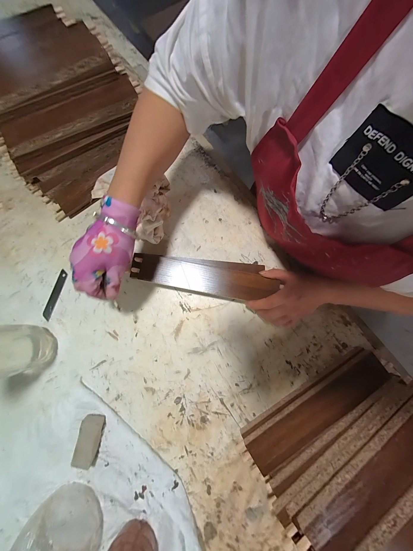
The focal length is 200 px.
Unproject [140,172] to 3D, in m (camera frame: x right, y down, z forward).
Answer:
(-0.087, -0.136, 0.258)

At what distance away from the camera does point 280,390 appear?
34.5 cm

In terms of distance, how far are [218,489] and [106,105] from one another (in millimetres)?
695

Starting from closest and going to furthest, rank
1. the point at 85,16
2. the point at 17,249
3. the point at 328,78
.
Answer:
the point at 328,78 < the point at 17,249 < the point at 85,16

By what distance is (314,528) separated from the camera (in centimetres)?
23.5

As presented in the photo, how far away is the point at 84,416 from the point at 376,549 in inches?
16.40

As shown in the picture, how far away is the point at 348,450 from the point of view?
269 mm

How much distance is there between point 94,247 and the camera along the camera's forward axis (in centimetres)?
24.3

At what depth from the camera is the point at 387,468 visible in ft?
0.81

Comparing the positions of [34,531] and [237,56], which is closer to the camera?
[237,56]

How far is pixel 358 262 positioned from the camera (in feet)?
0.76

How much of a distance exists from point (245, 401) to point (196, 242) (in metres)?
0.31

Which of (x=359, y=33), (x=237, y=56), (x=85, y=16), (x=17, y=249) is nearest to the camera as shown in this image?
(x=359, y=33)

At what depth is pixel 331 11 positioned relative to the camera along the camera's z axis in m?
0.13

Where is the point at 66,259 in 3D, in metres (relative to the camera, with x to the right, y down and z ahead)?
(-0.288, -0.033, 0.402)

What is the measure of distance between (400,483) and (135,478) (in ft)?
1.21

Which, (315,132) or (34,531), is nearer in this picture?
(315,132)

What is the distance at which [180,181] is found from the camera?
1.410 ft

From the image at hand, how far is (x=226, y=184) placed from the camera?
431 mm

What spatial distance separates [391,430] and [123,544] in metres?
0.39

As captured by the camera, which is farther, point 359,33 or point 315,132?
point 315,132

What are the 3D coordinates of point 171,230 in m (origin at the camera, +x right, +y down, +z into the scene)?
(-0.073, -0.094, 0.412)

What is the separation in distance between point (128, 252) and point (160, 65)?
0.756 ft
